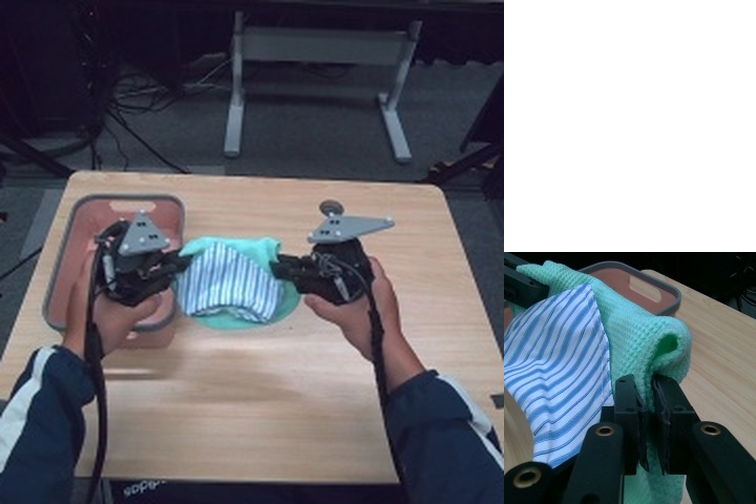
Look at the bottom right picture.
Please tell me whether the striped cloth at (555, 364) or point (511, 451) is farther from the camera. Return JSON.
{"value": "point (511, 451)"}
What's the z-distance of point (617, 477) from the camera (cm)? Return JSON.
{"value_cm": 5.2}
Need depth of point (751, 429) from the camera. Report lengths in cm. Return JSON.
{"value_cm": 28.9}
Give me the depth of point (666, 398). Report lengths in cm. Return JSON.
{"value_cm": 8.2}
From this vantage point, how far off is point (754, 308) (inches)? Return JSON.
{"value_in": 62.1}
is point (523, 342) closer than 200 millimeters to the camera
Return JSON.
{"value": true}
